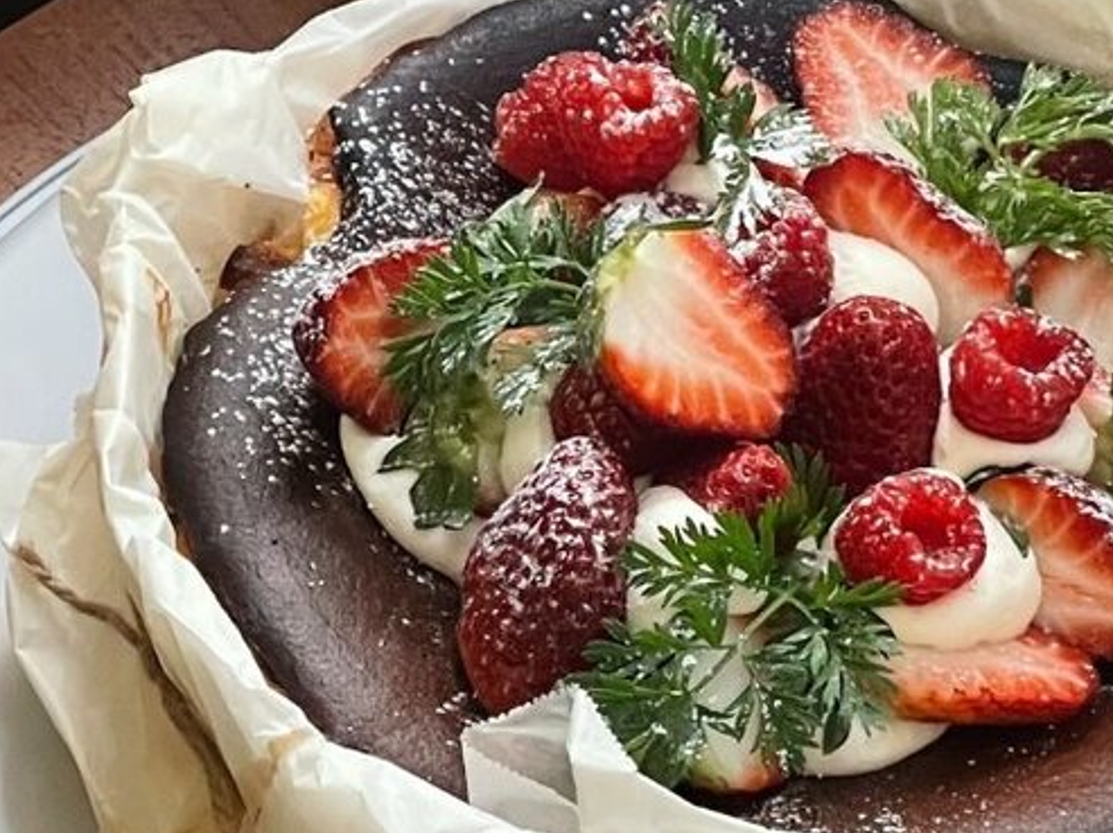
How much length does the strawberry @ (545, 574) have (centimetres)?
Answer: around 3.9 centimeters
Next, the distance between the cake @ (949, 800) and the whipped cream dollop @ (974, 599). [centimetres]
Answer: It's about 2.8 centimeters.
